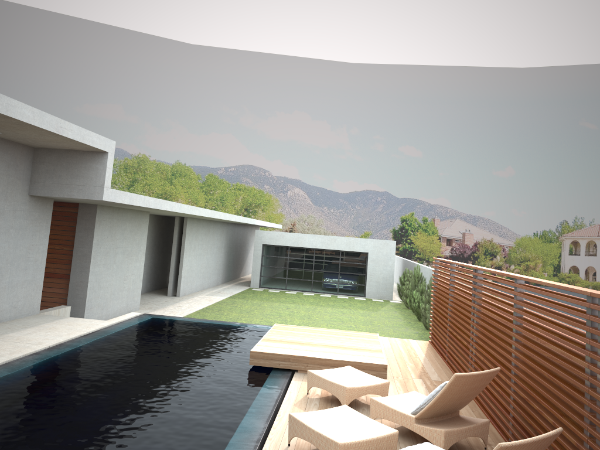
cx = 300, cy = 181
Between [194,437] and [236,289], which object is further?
[236,289]

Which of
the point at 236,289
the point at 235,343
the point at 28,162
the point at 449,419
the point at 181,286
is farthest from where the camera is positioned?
the point at 236,289

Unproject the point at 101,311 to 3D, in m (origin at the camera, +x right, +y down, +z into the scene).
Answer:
(-5.05, 3.31, 13.18)

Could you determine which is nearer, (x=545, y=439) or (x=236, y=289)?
(x=545, y=439)

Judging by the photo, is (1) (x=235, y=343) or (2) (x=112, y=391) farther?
(1) (x=235, y=343)

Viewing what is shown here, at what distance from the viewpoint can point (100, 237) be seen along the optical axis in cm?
1286

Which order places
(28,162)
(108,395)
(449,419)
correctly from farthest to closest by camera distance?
(28,162) > (108,395) > (449,419)

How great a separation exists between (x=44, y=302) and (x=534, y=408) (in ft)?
38.0

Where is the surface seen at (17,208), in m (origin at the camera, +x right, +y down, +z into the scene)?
(-5.24, 0.50, 9.60)

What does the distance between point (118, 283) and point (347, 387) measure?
32.1 feet

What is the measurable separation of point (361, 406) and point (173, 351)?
136 inches

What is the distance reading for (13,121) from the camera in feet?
24.1

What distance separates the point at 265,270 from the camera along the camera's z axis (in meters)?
25.2

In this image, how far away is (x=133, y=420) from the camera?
5232mm

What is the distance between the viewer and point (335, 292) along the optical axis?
24724mm

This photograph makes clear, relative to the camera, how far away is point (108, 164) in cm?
985

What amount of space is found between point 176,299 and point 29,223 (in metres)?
9.33

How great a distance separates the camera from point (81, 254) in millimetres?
12505

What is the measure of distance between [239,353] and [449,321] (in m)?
3.60

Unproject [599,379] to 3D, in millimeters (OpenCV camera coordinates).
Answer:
(2090, 1380, 3611)

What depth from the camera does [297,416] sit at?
488 centimetres

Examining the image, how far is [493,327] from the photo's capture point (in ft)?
20.6

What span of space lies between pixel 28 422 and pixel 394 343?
7035 mm
